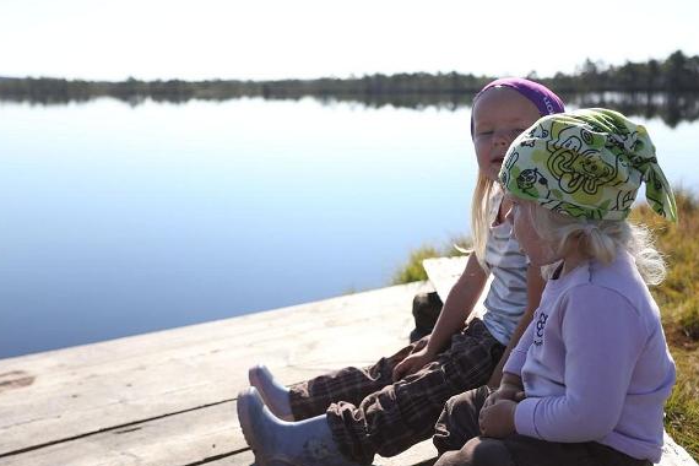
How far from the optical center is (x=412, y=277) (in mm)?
4581

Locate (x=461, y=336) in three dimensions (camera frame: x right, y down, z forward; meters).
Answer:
(0.30, 0.28, 2.05)

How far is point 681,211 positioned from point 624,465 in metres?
5.65

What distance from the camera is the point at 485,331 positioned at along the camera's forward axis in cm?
199

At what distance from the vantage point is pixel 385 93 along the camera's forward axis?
54012mm

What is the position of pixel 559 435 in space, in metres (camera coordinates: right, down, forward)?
(0.37, 0.35, 1.31)

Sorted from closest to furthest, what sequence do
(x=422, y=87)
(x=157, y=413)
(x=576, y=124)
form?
1. (x=576, y=124)
2. (x=157, y=413)
3. (x=422, y=87)

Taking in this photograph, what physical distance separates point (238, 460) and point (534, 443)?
0.94 metres

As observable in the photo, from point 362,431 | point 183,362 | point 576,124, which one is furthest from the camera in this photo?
point 183,362

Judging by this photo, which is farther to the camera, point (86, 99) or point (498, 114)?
point (86, 99)

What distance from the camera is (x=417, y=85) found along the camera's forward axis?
50054mm

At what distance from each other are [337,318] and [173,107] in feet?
162

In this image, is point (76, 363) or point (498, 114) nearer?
point (498, 114)

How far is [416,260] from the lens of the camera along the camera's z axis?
17.0 feet

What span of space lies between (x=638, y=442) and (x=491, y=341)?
62 cm

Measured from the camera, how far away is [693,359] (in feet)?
10.6

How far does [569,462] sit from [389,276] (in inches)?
176

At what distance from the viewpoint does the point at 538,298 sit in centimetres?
176

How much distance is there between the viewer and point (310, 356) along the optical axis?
2827 mm

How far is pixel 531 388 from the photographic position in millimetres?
1420

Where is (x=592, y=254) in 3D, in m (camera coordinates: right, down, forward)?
(0.43, 0.04, 1.33)

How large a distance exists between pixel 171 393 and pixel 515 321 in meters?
1.21

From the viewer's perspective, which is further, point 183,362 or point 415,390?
point 183,362
